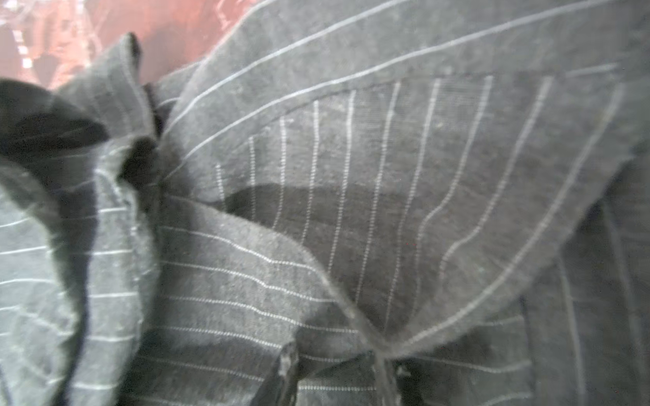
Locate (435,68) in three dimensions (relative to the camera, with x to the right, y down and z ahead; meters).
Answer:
(0.031, -0.036, 0.073)

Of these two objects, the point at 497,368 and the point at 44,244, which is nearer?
the point at 497,368

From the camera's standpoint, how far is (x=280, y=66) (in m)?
0.089

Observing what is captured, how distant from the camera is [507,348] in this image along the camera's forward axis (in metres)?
0.074

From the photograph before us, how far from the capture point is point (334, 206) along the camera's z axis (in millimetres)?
91

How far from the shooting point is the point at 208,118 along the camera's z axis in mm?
100

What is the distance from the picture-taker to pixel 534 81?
0.209ft

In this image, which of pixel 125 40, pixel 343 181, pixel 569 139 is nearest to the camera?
pixel 569 139

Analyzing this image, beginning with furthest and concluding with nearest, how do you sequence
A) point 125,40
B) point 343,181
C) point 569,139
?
point 125,40
point 343,181
point 569,139

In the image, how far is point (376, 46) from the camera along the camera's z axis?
0.078 m

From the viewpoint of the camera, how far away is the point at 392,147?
0.266 ft

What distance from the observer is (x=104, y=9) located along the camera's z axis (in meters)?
0.148

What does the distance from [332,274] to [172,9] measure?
5.46 inches

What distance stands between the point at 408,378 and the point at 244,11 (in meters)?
0.140

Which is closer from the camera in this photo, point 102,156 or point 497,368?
point 497,368

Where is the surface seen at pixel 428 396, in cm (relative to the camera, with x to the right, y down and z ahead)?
(3.2, 5.6, 7.9)

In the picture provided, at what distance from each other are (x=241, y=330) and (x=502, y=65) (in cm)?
11.6

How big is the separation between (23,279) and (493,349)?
16.9 centimetres

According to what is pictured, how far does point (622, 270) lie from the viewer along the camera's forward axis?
0.206ft

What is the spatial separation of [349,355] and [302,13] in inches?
4.14

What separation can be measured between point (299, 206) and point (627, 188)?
88 millimetres

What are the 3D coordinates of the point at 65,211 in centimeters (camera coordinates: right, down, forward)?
(-10.3, 0.3, 10.7)
